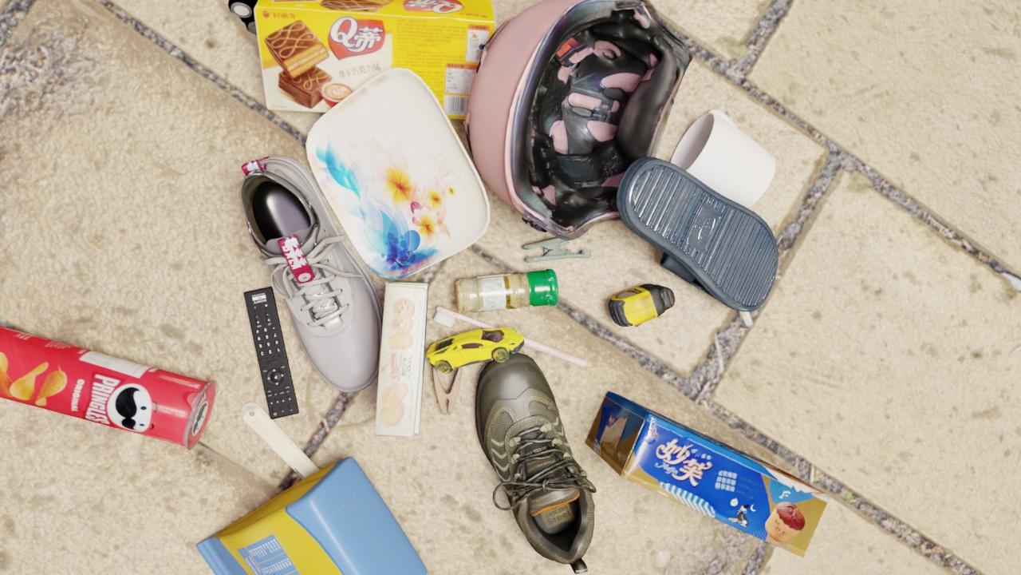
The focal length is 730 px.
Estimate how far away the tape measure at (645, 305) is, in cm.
80.6
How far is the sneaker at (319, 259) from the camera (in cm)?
73.5
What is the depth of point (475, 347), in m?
0.770
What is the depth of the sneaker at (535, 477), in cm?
75.6
